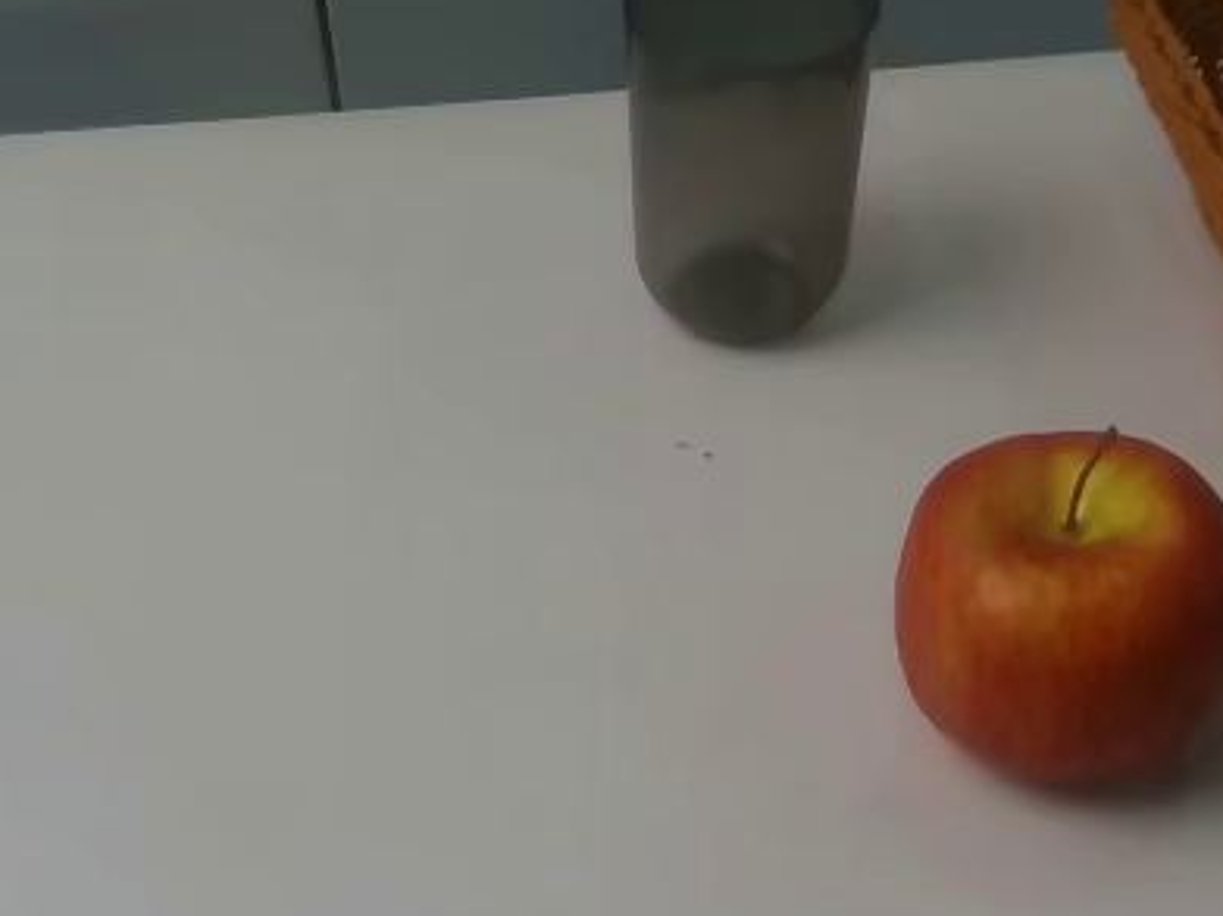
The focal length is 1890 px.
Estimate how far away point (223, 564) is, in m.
0.508
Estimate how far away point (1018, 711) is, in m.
0.427
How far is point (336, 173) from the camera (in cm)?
61.4
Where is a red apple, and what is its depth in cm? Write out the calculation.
Position in the image: (1068, 567)
Edge pixels: (1069, 436), (1069, 783)
Size in pixels = 783 - 436 = 347 px
Actual size ≈ 8.1 cm
Distance = focal length × actual size / size in pixels = 1890 × 8.1 / 347 = 44.1 cm
